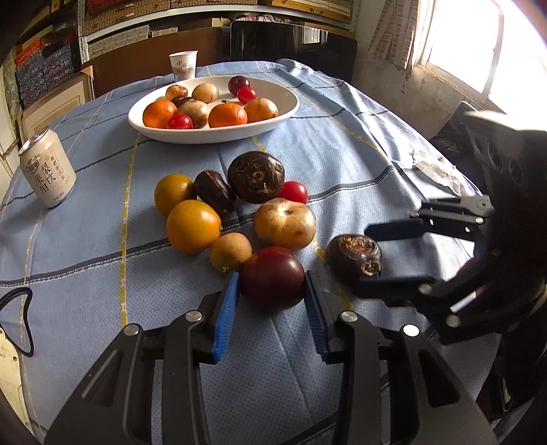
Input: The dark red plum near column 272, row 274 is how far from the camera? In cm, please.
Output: 10.9 centimeters.
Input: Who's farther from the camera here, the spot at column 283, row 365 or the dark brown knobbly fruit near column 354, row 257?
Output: The dark brown knobbly fruit near column 354, row 257.
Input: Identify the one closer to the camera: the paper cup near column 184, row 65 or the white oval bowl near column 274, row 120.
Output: The white oval bowl.
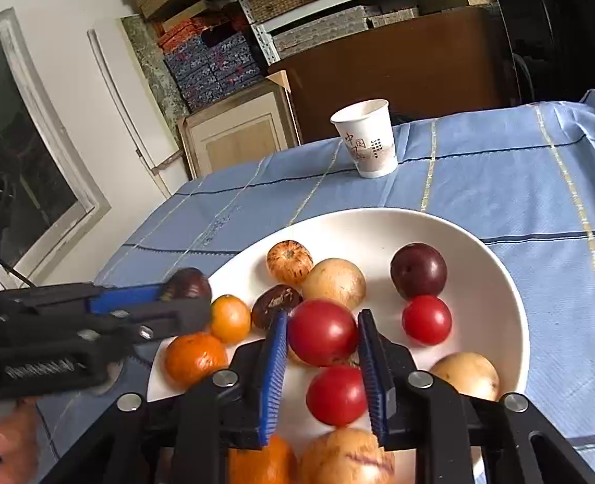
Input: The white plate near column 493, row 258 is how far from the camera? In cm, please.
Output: 17.1 centimeters.
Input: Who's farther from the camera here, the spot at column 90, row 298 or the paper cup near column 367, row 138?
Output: The paper cup near column 367, row 138.
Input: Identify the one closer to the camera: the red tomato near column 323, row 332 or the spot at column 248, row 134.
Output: The red tomato near column 323, row 332.
